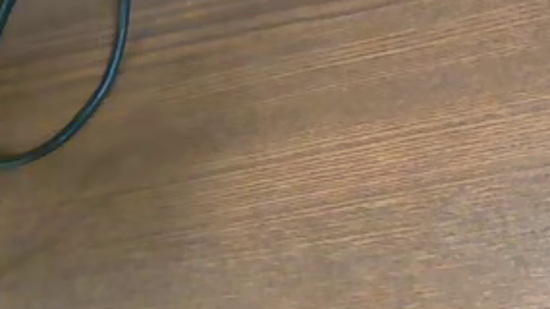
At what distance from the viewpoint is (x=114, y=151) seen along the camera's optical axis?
1.154ft

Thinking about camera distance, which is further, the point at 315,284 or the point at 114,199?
the point at 114,199

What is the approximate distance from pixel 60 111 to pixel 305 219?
15.9 cm

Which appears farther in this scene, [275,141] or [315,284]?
[275,141]

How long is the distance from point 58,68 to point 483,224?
0.833ft

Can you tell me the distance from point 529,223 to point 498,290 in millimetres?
35

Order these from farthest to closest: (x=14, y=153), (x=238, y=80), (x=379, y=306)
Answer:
(x=14, y=153) > (x=238, y=80) > (x=379, y=306)

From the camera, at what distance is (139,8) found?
1.212ft

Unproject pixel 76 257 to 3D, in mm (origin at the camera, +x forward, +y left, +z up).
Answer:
(343, 107, -56)

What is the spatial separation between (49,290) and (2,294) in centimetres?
2.8

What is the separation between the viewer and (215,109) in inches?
13.48

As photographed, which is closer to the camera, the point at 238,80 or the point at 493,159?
the point at 493,159

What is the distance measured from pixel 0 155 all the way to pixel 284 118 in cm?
16.9

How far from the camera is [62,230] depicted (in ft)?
1.144

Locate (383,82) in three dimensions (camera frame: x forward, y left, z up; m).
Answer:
(0.322, -0.056, 0.037)

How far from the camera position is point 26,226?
1.165 ft

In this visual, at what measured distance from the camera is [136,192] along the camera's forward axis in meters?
0.343

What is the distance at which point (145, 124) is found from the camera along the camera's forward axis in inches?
13.81

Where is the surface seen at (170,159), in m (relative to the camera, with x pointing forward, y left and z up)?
(0.342, 0.056, -0.003)

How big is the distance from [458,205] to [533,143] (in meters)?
0.047

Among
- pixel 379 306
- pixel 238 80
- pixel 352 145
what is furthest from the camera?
pixel 238 80

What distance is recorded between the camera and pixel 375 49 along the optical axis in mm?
327

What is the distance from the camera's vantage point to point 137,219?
0.339m
